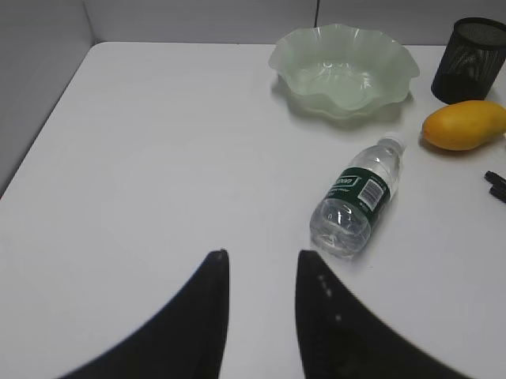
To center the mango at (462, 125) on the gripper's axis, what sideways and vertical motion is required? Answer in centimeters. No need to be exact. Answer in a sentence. In the gripper's frame, pointing the fingers straight at the mango at (462, 125) calls for a shift of 25 centimeters right and 4 centimeters down.
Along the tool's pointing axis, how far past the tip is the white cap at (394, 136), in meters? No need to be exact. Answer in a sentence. The remaining forward travel before the fingers are even with the white cap at (394, 136) is 0.38 meters.
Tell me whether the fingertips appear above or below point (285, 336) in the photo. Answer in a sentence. The fingertips appear above point (285, 336) in the photo.
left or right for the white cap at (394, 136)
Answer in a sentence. In this image, the white cap at (394, 136) sits on the gripper's right.
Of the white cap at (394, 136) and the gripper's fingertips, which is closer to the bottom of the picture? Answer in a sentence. The gripper's fingertips are nearer the bottom of the picture than the white cap at (394, 136).
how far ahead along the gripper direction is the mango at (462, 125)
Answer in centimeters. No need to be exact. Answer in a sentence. The forward distance from the fingertips along the gripper's pointing direction to the mango at (462, 125) is 37 centimeters.
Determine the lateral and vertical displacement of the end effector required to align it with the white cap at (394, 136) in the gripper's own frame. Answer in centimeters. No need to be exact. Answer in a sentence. The alignment correction needed for the white cap at (394, 136) in the gripper's frame is 17 centimeters right and 5 centimeters down.
